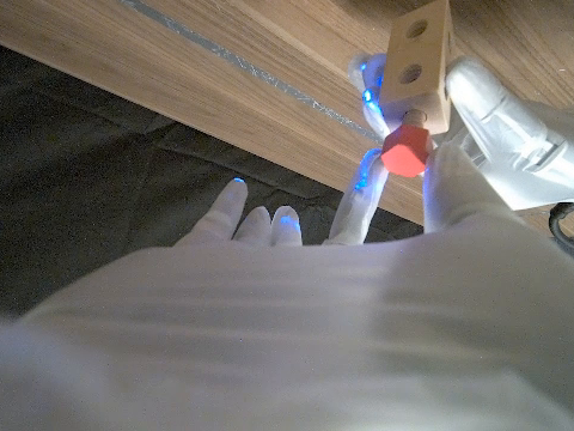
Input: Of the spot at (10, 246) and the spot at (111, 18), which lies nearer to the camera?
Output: spot at (111, 18)
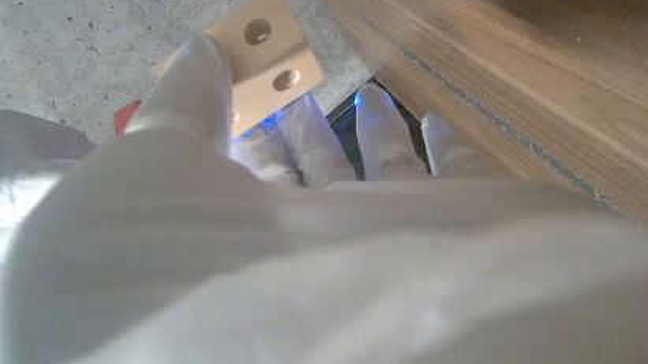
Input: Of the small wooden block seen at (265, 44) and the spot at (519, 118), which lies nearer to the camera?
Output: small wooden block seen at (265, 44)
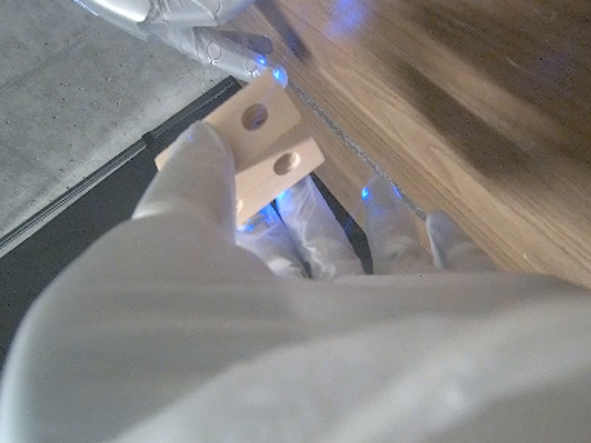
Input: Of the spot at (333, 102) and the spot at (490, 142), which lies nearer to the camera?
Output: spot at (490, 142)
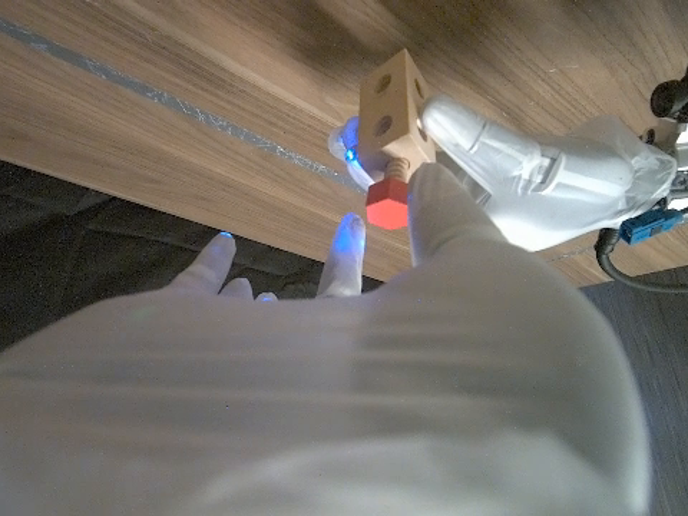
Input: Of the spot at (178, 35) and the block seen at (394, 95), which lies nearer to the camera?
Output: block seen at (394, 95)
